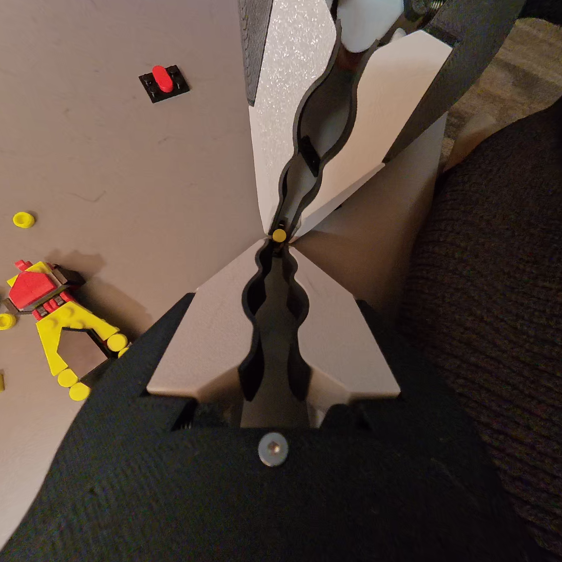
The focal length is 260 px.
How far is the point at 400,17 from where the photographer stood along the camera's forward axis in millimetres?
96

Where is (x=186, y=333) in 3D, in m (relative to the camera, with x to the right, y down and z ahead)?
(-0.030, 0.017, 0.080)

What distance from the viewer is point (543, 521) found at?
0.085 m

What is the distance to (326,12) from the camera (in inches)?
3.37

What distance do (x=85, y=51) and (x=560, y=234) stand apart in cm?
27.0

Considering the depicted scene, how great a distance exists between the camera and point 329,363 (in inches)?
2.84

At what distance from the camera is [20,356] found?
125mm

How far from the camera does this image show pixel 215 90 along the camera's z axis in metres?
0.158

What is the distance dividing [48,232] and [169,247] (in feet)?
0.199

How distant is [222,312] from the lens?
8.8 cm

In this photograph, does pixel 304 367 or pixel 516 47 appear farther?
pixel 516 47

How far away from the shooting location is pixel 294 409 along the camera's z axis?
145 millimetres

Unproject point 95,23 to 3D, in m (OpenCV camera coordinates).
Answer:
(-0.112, -0.155, 0.149)

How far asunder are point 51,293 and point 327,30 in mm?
157

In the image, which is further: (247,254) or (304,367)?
(247,254)

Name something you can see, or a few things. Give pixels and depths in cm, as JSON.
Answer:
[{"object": "single yellow stud", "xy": [23, 219], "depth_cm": 13.0}, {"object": "yellow round stud", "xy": [279, 234], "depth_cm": 14.8}, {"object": "red rounded tile", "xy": [164, 81], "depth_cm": 14.6}, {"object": "black strip", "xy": [310, 154], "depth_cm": 16.3}]

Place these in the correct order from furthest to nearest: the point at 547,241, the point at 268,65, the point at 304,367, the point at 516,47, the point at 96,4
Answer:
1. the point at 516,47
2. the point at 96,4
3. the point at 547,241
4. the point at 268,65
5. the point at 304,367

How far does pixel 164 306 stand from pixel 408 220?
16.2cm
